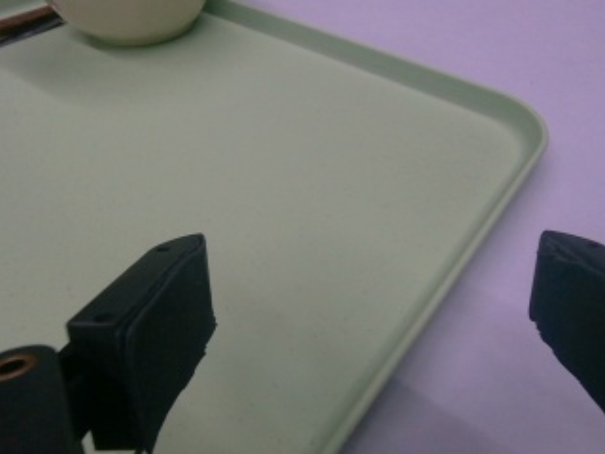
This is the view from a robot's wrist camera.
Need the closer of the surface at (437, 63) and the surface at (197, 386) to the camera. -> It looks like the surface at (197, 386) is nearer.
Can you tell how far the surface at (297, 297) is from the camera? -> Roughly 5.8 inches from the viewpoint.
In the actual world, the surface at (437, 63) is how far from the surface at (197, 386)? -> About 9.1 inches.
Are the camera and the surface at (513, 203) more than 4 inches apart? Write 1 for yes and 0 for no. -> 1
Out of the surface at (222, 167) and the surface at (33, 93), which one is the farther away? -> That would be the surface at (33, 93).
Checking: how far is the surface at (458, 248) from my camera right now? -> 6.1 inches.
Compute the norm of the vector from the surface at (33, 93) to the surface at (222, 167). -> 5.2 inches
